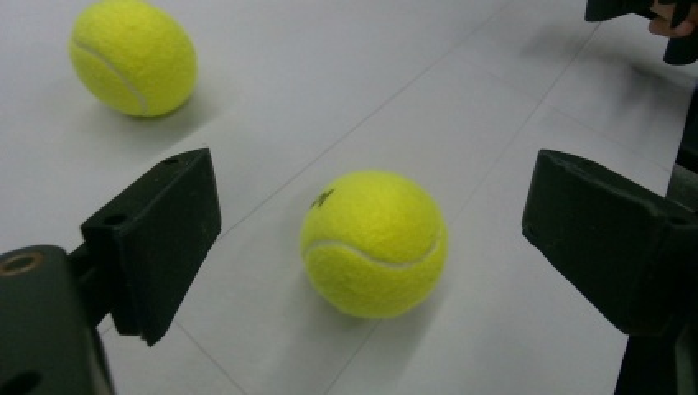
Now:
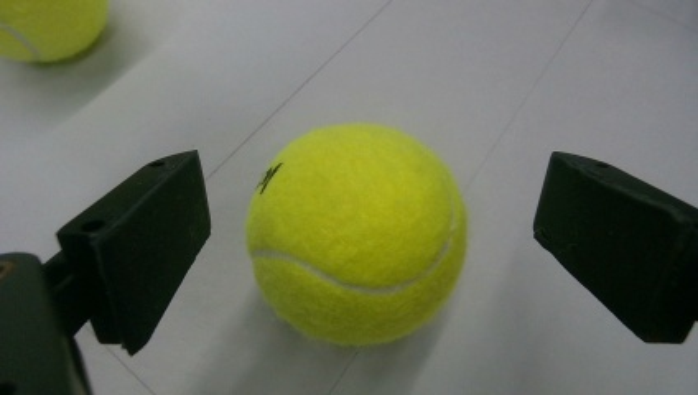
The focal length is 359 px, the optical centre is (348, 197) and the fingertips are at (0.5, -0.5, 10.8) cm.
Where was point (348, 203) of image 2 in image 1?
[378, 211]
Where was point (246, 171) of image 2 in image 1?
[286, 205]
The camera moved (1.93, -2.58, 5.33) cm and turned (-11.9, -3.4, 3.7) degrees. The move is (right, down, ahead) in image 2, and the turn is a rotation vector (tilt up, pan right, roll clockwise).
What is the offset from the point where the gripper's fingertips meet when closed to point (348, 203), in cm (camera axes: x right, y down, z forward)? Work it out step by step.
Same point in image 1: (378, 211)
Lens distortion: small
Without the rotation = (378, 211) rotated by (11.9, 3.4, -3.7) degrees = (399, 133)
Disparity in y = 133 - 203 = -70 px
Pixels from centre = 133 - 197 = -64 px
Depth = (focal length * move down - pixels from centre * move ahead) / disparity = (359 * (-2.58) - (-64) * 5.33) / (-70) = (-926.22 - (-341.12)) / (-70) = -585.1 / (-70) = 8.4 cm
Right of the camera = (x - centre x) * depth / focal length = (348 - 348) * 8.4 / 359 = 0.0 cm
Down from the camera = (y - centre y) * depth / focal length = (203 - 197) * 8.4 / 359 = 0.1 cm
From the fingertips = (right, down, depth) - fingertips = (0.0, 0.1, 8.4) - (0.5, -0.5, 10.8) = (-0.5, 0.6, -2.4) cm
Between the fingers? yes
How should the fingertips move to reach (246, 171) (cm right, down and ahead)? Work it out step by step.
Same point in image 1: (286, 205)
Lens distortion: small
Without the rotation = (286, 205) rotated by (11.9, 3.4, -3.7) degrees = (305, 133)
Disparity in x = 305 - 246 = 59 px
Pixels from centre = 305 - 348 = -43 px
Depth = (focal length * move right - pixels from centre * move ahead) / disparity = (359 * 1.93 - (-43) * 5.33) / 59 = (692.87 - (-229.19)) / 59 = 922.06 / 59 = 15.6 cm
Right of the camera = (x - centre x) * depth / focal length = (246 - 348) * 15.6 / 359 = -4.4 cm
Down from the camera = (y - centre y) * depth / focal length = (171 - 197) * 15.6 / 359 = -1.1 cm
From the fingertips = (right, down, depth) - fingertips = (-4.4, -1.1, 15.6) - (0.5, -0.5, 10.8) = (-4.9, -0.6, 4.8) cm
Between the fingers? no
